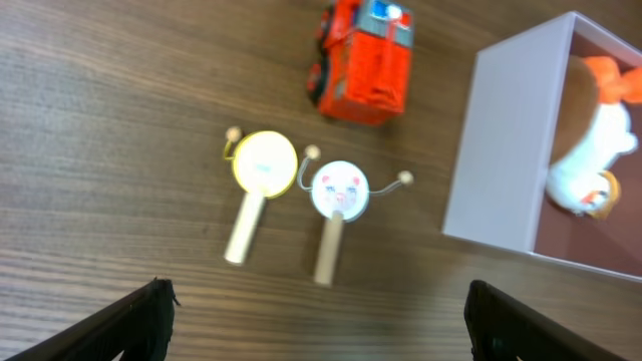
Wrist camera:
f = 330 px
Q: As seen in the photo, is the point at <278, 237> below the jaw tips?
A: No.
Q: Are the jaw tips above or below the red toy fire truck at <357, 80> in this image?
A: The jaw tips appear below the red toy fire truck at <357, 80> in the image.
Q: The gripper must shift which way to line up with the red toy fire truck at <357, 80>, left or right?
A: Right for the red toy fire truck at <357, 80>.
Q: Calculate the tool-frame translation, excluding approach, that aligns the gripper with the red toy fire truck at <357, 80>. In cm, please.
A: Move 2.4 centimetres right and 3.7 centimetres up.
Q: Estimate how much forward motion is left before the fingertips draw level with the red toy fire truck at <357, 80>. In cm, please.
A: 15.4 centimetres more.
